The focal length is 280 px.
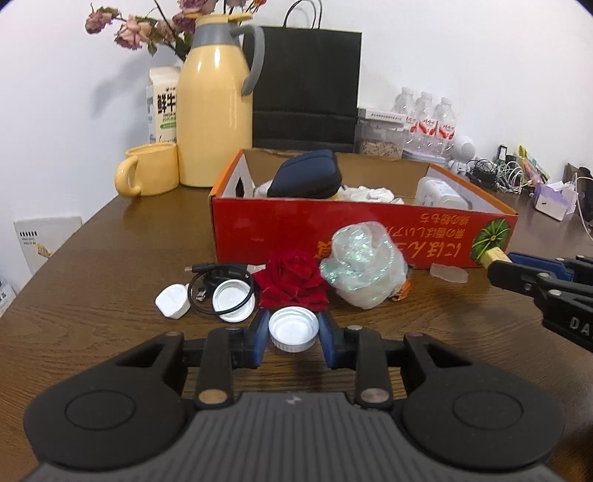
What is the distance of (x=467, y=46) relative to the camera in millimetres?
540

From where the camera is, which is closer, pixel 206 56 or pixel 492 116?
pixel 206 56

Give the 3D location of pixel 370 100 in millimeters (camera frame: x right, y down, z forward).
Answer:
(197, -388, 638)

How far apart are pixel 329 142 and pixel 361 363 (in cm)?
56.6

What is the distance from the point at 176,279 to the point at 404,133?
552 mm

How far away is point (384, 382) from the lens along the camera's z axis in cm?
6.6

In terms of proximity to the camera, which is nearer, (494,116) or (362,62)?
(362,62)

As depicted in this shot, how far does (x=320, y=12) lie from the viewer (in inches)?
19.75

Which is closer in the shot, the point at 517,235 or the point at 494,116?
the point at 517,235

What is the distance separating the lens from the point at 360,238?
0.20m

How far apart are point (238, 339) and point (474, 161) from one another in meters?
0.87

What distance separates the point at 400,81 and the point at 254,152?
0.50 m

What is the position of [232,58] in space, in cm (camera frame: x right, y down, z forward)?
(-10.4, -31.2, 37.0)

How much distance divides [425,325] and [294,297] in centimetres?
10.7

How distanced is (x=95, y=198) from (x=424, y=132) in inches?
38.37

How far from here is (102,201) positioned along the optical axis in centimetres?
69.8

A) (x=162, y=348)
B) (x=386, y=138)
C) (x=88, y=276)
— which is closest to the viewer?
(x=162, y=348)

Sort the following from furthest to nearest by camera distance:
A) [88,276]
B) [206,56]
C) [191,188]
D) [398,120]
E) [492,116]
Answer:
[492,116] → [398,120] → [191,188] → [206,56] → [88,276]

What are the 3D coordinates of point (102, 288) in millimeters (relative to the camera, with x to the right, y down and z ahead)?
(-179, 38, 211)

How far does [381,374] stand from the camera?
0.230 feet

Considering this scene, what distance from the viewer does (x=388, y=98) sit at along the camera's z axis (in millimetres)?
635

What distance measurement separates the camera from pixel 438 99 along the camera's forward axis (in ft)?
2.07

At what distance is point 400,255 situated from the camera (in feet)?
0.68
